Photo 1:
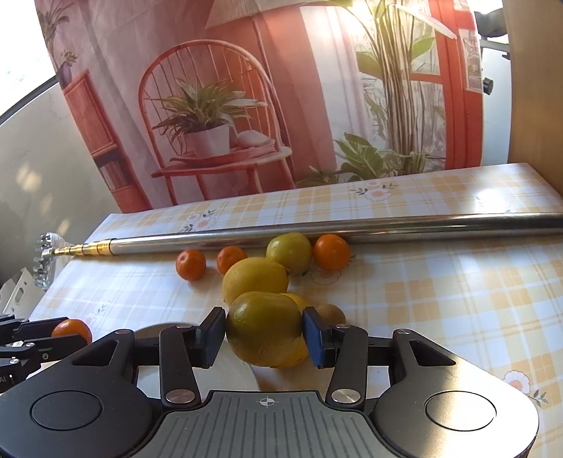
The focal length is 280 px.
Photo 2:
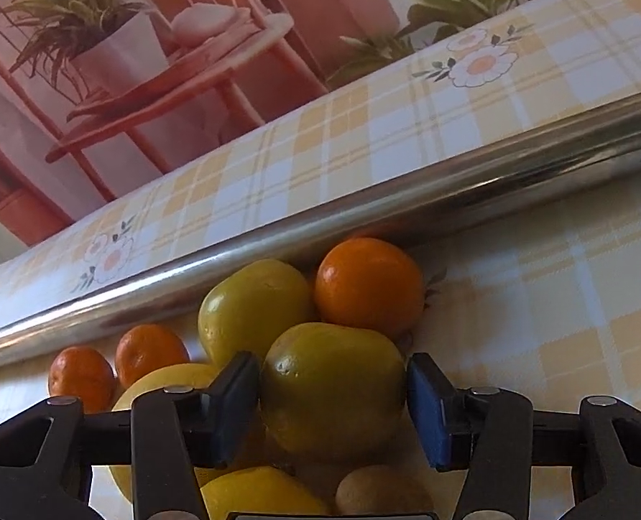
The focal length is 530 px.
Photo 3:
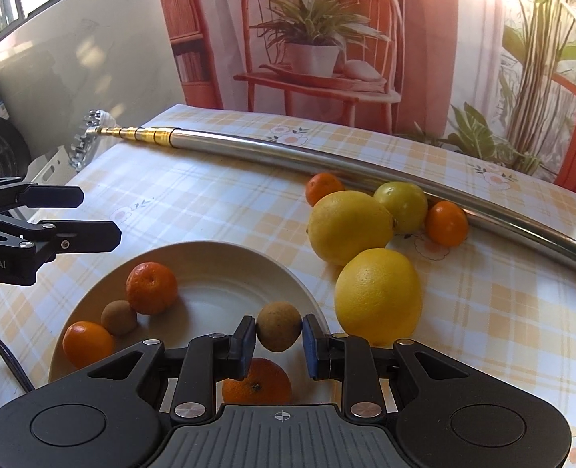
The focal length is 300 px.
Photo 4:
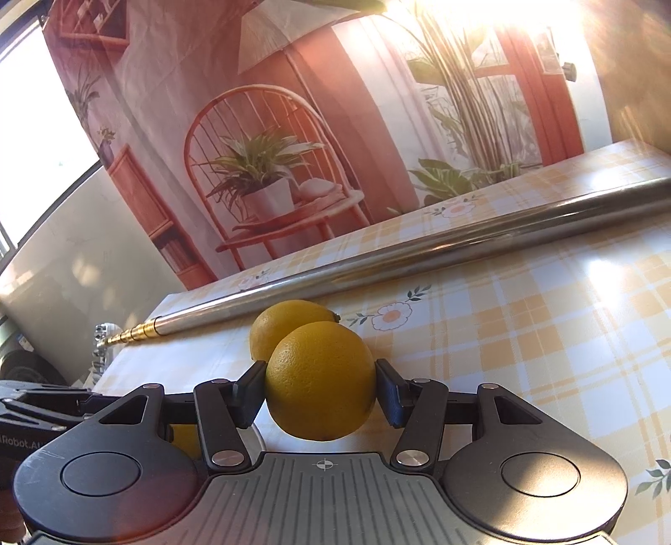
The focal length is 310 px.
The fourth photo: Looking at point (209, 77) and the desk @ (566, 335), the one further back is point (209, 77).
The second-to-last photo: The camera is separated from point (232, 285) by 21 cm.
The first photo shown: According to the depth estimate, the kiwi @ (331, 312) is 22 cm from the camera.
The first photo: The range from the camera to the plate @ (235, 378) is 19 cm.
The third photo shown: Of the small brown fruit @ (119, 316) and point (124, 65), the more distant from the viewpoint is point (124, 65).
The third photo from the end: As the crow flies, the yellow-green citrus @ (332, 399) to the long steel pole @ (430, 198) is 9 cm.
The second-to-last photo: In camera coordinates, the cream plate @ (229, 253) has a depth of 21 cm.
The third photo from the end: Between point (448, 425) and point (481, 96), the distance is 20 cm.
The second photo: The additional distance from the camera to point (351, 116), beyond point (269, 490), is 17 cm.
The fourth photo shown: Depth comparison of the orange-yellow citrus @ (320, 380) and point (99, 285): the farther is point (99, 285).
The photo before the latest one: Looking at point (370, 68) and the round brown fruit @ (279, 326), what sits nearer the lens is the round brown fruit @ (279, 326).
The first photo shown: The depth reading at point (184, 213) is 48 cm.
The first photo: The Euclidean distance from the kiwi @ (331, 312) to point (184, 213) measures 35 cm.
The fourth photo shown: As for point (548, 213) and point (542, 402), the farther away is point (548, 213).
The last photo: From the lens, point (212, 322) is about 36 cm away.
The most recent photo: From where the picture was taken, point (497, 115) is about 44 cm away.
